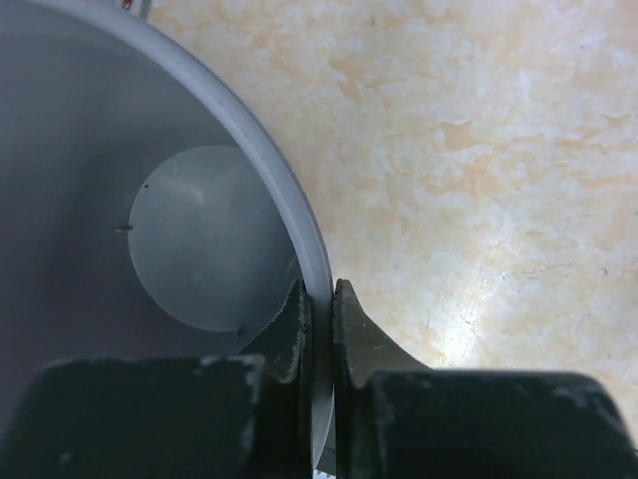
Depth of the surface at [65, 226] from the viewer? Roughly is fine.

~0.20 meters

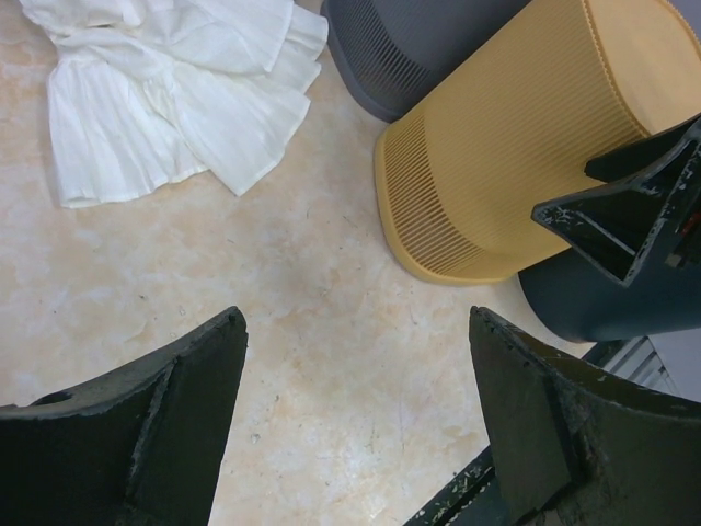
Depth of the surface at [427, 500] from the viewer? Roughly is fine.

~0.48 meters

